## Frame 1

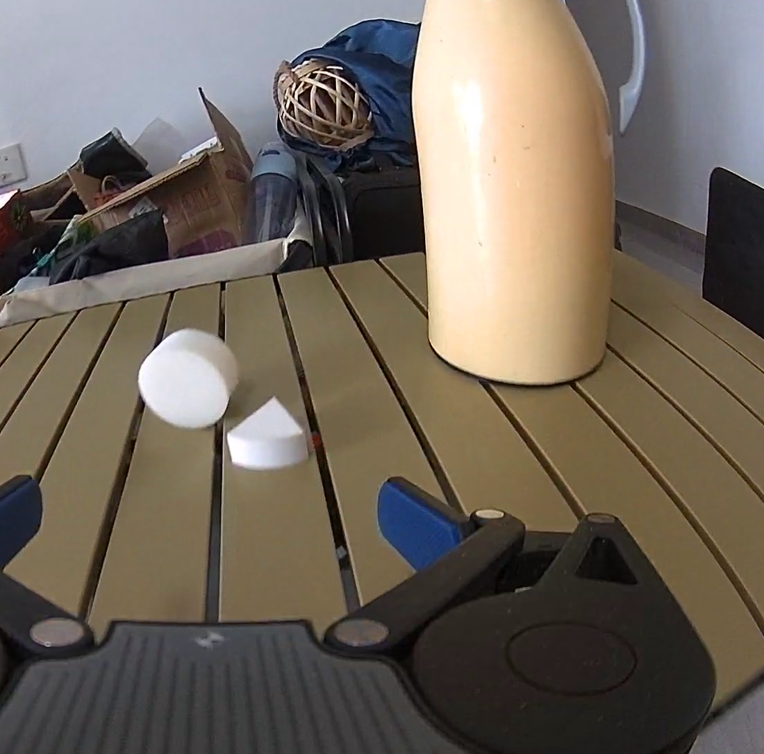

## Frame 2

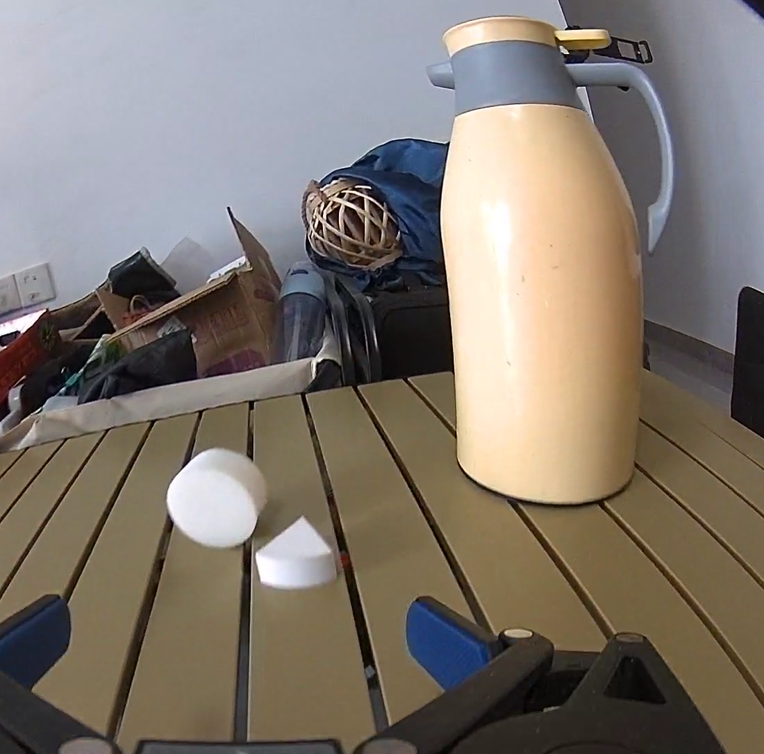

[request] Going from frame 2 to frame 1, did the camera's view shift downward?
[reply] Yes
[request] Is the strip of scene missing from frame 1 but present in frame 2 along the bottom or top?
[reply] Top
